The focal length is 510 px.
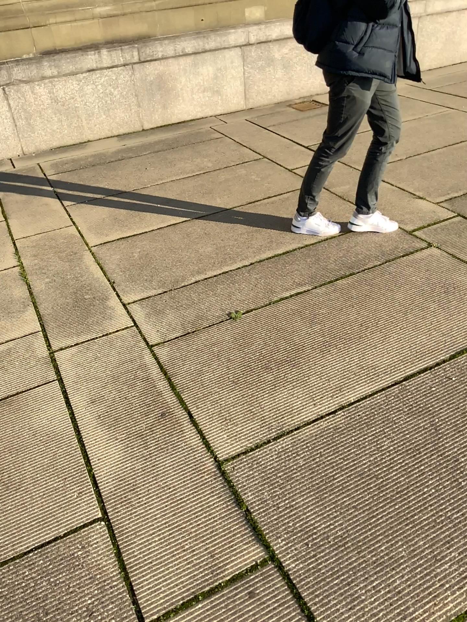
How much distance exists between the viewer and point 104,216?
140 inches

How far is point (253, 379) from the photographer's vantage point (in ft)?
6.88

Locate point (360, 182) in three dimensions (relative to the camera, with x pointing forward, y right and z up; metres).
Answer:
(2.98, 0.74, 0.71)

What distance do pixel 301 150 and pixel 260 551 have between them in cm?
355

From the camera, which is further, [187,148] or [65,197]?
[187,148]

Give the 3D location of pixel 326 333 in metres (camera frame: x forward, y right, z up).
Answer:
(2.31, 0.42, -0.13)

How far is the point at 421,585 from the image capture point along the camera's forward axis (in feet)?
4.50

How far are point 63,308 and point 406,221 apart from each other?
2.07m

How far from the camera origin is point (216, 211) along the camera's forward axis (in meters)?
3.50

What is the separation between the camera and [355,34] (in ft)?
7.65

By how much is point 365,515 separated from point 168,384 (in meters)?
0.89

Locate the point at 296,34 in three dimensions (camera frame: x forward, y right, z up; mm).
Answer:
(2402, 300, 1265)

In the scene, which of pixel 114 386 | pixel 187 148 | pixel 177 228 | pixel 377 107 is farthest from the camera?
pixel 187 148

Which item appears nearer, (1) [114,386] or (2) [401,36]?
(1) [114,386]

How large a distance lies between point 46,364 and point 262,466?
3.61 feet

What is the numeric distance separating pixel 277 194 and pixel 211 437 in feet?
7.21

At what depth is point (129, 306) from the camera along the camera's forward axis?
260cm

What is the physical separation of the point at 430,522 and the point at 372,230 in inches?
74.9

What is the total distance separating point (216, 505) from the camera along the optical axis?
1.62 m

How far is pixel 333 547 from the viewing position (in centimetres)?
148

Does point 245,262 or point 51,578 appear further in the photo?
point 245,262

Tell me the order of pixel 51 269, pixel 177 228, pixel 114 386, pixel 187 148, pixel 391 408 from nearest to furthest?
1. pixel 391 408
2. pixel 114 386
3. pixel 51 269
4. pixel 177 228
5. pixel 187 148

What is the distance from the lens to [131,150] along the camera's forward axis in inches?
189
